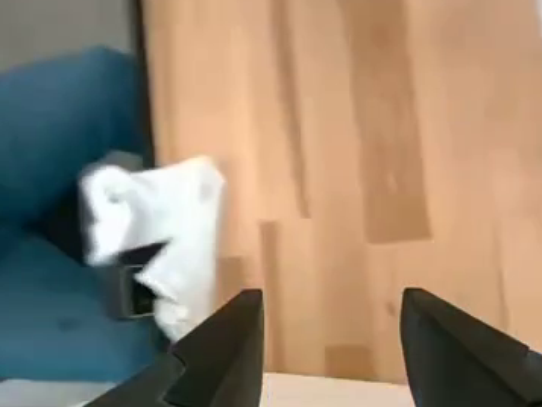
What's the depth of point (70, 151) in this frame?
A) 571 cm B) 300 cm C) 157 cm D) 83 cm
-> D
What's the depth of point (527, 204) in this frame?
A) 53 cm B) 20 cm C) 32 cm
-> C
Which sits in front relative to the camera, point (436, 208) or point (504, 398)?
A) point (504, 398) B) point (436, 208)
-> A
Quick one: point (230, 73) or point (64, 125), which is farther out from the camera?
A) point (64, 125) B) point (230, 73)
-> A
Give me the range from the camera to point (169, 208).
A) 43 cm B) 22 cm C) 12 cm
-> A
